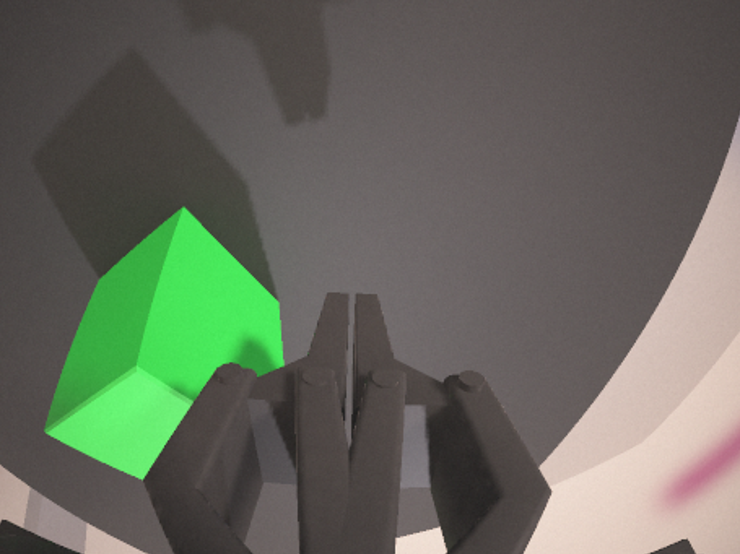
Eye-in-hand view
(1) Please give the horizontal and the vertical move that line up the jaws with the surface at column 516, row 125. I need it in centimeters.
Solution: About 6.7 centimetres right and 5.8 centimetres up.
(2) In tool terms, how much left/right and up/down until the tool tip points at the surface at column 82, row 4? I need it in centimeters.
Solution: Correction is 8.6 centimetres left and 10.6 centimetres up.
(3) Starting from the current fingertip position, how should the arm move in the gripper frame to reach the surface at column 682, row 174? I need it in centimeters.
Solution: 20.3 centimetres right, 4.8 centimetres up and 9.4 centimetres forward in the gripper frame.
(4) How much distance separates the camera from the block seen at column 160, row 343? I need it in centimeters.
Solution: 8.9 centimetres from the camera.
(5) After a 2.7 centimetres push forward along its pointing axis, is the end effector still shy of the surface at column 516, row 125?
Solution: yes
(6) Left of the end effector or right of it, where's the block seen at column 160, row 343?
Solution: The answer is left.
